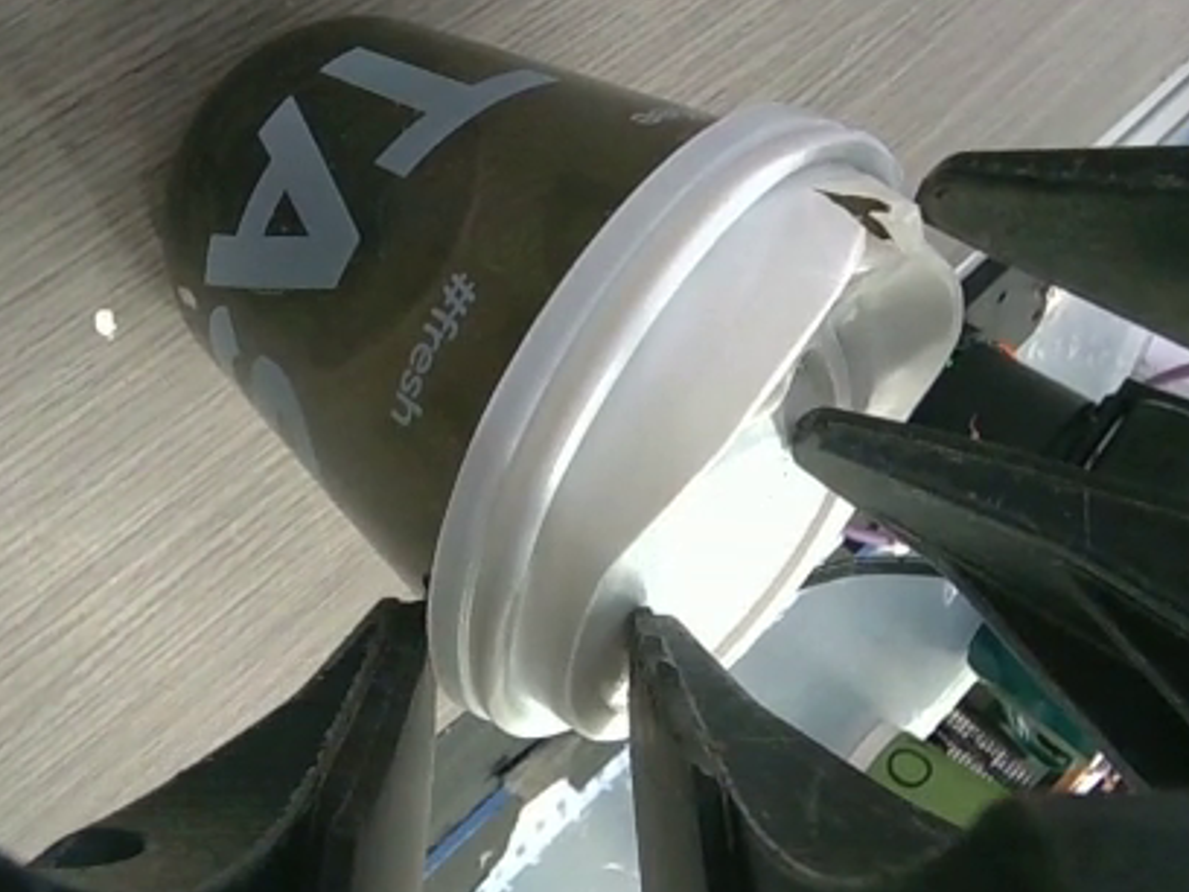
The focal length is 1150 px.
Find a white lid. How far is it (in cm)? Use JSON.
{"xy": [630, 479], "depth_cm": 12.5}
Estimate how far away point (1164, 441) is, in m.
0.377
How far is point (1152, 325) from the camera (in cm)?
17.5
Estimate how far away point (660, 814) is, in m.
0.103
